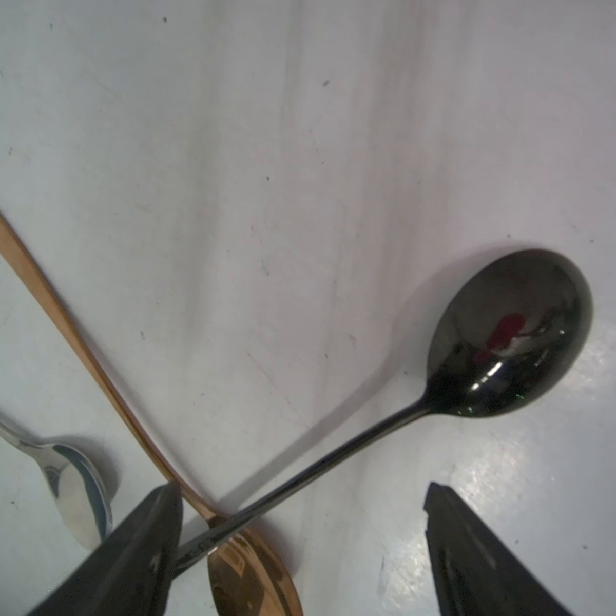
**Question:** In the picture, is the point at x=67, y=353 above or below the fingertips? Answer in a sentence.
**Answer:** In the picture, the point at x=67, y=353 is above the fingertips.

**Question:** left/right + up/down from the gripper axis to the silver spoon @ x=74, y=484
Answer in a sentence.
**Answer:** It's 0.099m left and 0.043m down in the gripper's frame.

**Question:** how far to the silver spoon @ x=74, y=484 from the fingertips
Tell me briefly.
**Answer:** 0.115m in a straight line.

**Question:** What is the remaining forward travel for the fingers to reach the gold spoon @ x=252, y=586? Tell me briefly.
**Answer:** Around 0.009m to go.

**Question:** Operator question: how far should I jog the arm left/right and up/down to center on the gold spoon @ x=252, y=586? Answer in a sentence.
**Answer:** Go 0.019m left and 0.057m down.

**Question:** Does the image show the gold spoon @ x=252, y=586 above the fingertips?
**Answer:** No.

